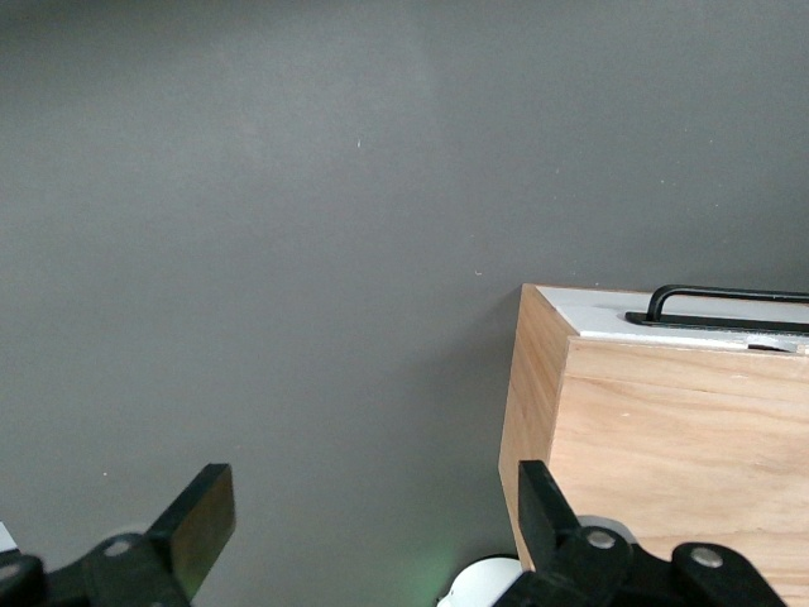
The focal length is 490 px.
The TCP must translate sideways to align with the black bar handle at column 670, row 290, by 23.9 cm to the right.
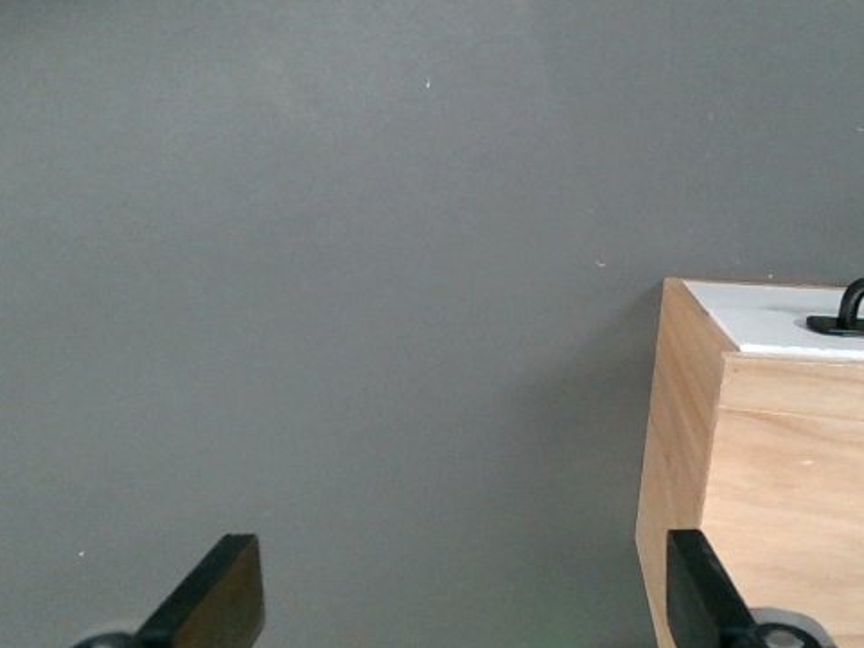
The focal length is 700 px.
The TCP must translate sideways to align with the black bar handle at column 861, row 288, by 22.6 cm to the right.
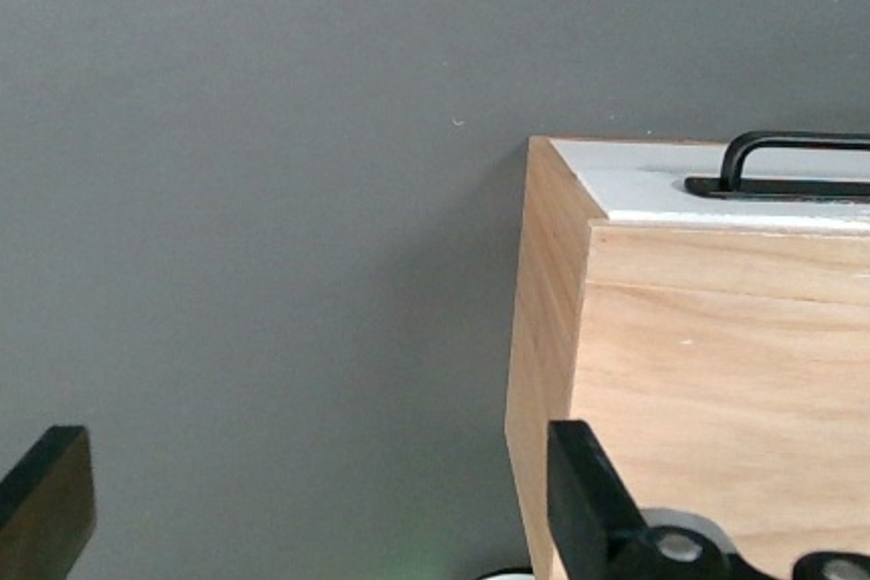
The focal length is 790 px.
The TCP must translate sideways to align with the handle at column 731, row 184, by 21.1 cm to the right.
